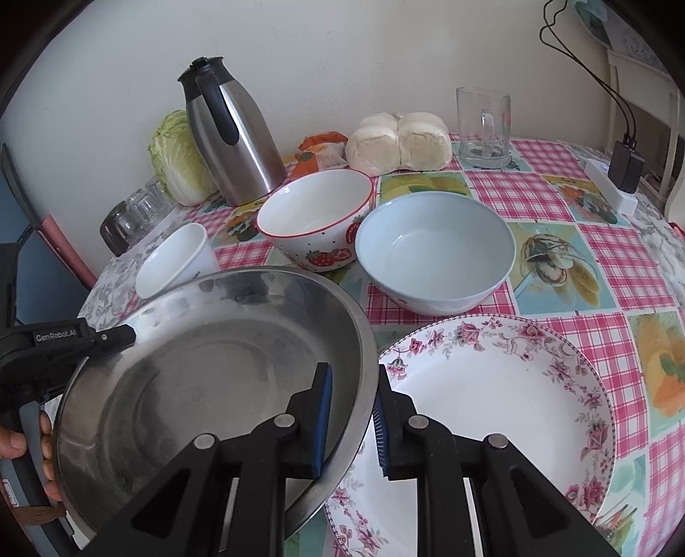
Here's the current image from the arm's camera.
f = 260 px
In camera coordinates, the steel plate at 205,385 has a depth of 0.149 meters.
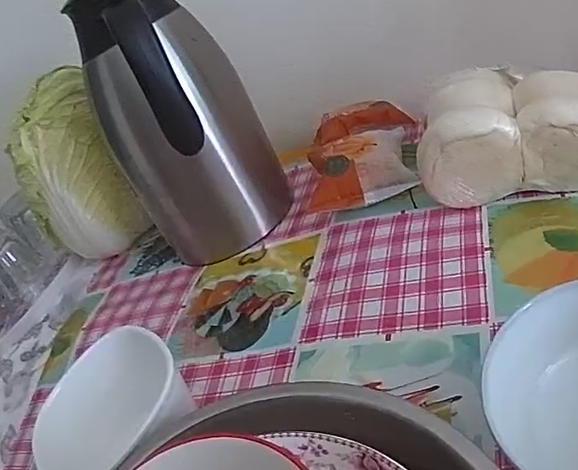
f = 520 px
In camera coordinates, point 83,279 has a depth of 0.584 meters.
